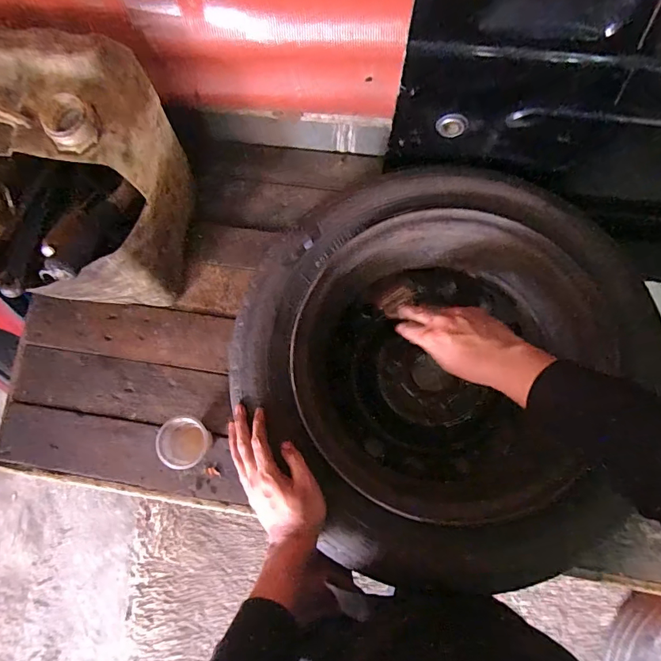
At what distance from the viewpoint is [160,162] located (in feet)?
1.993

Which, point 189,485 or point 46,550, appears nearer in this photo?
point 189,485

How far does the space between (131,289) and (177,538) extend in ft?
2.923

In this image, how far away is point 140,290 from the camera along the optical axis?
65.3cm

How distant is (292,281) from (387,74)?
0.984 feet

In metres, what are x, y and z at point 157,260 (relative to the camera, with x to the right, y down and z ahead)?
(-0.252, -0.099, 0.645)

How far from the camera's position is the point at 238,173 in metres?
0.789

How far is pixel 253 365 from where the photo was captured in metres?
0.550

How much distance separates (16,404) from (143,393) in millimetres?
211

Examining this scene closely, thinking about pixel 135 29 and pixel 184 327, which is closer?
pixel 135 29

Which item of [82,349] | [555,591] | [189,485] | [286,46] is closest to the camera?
[286,46]

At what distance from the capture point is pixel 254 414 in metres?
0.526

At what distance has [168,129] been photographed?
63.1cm

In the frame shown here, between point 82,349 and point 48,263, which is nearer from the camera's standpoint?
point 48,263

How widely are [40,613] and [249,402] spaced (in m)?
1.301

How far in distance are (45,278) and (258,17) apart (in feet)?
1.333

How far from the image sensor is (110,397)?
70.1 cm

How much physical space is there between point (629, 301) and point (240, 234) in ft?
1.855

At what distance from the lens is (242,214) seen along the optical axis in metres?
0.769

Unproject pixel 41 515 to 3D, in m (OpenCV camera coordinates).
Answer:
(-0.906, 0.580, 1.321)

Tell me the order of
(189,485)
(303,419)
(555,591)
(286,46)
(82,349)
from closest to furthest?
(303,419) < (286,46) < (189,485) < (82,349) < (555,591)

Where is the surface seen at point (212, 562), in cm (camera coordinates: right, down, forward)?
(-34.0, 66.3, 121.8)

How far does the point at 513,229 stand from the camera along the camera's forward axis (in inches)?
23.49
